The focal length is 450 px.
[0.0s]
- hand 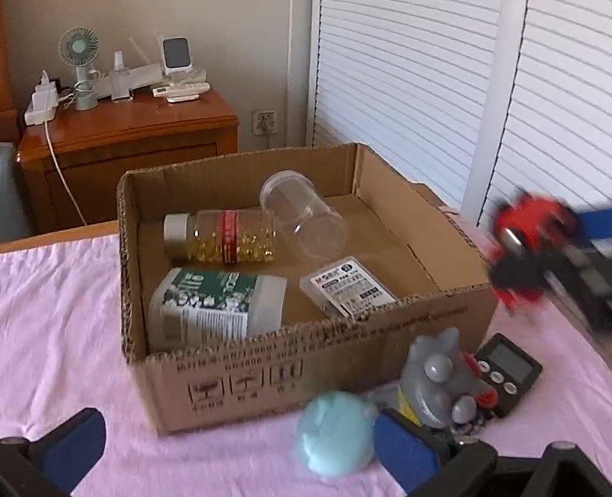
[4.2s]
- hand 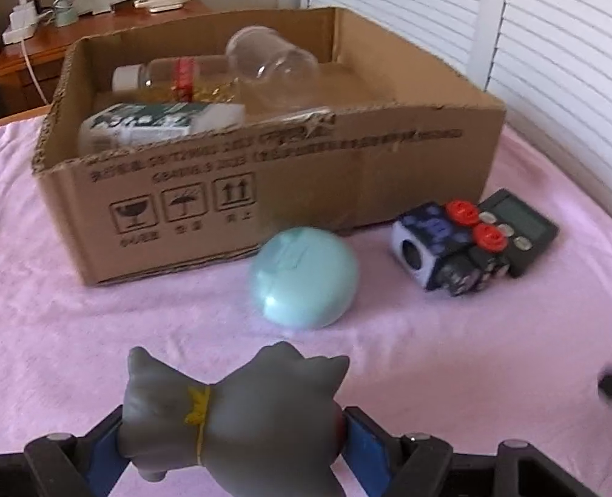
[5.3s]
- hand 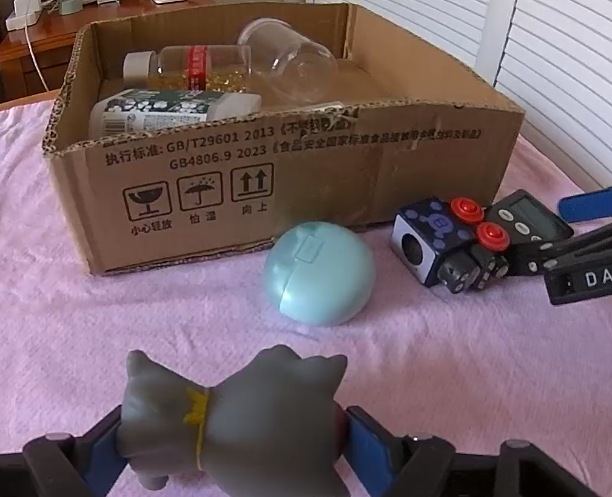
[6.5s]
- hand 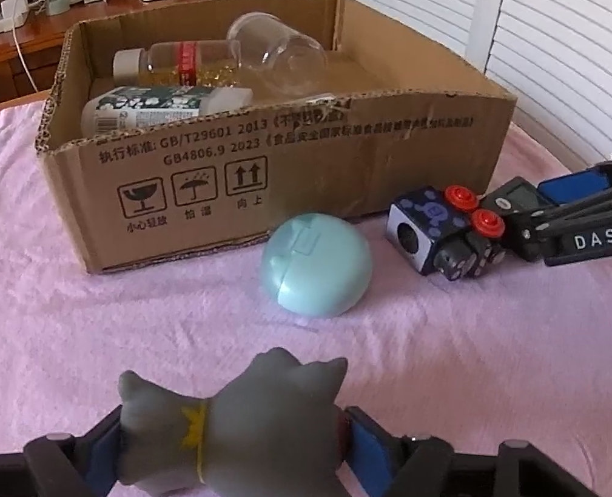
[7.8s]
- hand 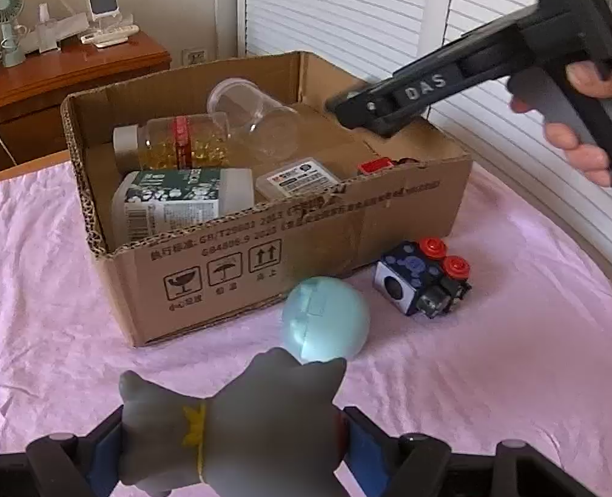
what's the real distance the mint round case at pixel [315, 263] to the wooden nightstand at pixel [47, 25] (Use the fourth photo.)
920 millimetres or so.
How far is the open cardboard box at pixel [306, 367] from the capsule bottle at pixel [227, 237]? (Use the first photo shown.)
That's roughly 140 millimetres.
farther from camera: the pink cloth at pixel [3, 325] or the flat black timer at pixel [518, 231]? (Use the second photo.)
The flat black timer, by depth.
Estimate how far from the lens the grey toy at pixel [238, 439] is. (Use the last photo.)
Approximately 119 millimetres.
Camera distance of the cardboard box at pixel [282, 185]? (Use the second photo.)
I'd estimate 220 millimetres.
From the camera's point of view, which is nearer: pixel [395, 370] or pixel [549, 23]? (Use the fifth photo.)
Pixel [549, 23] is closest.
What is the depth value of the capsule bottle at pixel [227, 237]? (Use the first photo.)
That's 359 millimetres.
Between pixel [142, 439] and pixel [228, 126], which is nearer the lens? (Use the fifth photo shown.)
I'd say pixel [142, 439].
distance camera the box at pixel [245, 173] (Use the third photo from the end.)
201 millimetres.
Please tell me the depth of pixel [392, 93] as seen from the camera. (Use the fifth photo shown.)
It's about 210 millimetres away.
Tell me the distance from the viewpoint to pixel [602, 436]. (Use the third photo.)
Close to 176 millimetres.
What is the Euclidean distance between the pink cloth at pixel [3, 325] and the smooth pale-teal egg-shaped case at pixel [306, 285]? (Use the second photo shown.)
Estimated: 160 millimetres.
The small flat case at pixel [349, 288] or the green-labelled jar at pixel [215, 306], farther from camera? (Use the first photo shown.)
The small flat case, I'd say.
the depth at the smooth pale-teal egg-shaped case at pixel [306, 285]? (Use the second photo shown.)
It's roughly 204 millimetres from the lens.
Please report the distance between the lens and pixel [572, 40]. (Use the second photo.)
Its depth is about 461 millimetres.
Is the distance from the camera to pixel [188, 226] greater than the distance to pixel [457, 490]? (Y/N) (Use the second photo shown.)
Y
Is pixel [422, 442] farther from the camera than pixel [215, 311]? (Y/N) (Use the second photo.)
N
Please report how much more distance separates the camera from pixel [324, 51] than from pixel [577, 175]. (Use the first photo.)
688 millimetres behind.
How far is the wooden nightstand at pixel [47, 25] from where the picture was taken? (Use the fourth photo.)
Estimated at 764 millimetres.
